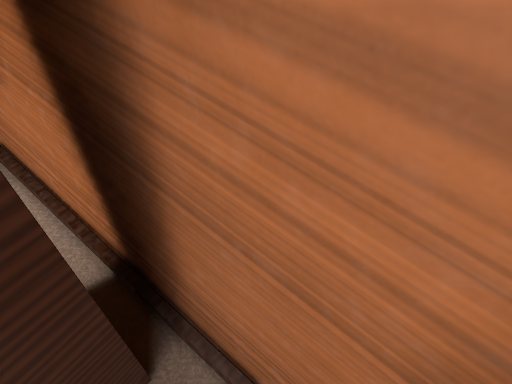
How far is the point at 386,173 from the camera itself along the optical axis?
0.371m

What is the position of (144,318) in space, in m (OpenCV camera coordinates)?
(-0.498, 0.564, 1.529)

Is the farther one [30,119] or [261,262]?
[30,119]

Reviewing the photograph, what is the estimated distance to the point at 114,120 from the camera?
2.499ft

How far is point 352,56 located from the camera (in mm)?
319

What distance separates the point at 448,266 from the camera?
39.0cm

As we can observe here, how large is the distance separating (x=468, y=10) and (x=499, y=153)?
118 millimetres

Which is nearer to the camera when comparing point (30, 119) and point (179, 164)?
point (179, 164)

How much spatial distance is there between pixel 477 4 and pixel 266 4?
18.8 centimetres

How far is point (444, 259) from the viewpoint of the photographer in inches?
15.28

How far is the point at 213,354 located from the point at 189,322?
21.2 cm

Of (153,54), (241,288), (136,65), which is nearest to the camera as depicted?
(153,54)

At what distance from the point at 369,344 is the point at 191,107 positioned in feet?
1.672

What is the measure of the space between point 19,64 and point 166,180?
60.4cm

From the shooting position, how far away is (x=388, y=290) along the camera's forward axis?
19.11 inches

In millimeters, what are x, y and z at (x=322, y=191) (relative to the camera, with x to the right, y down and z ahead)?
(88, -1, 454)

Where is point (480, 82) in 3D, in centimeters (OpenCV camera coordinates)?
(17.3, -8.4, 26.4)

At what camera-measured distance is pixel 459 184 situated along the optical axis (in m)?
0.324

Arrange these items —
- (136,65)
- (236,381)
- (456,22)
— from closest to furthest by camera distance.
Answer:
(456,22), (136,65), (236,381)

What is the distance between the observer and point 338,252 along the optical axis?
20.07 inches

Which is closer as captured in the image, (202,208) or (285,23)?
(285,23)

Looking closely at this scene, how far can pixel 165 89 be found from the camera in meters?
0.556

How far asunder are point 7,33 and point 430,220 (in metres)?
1.067
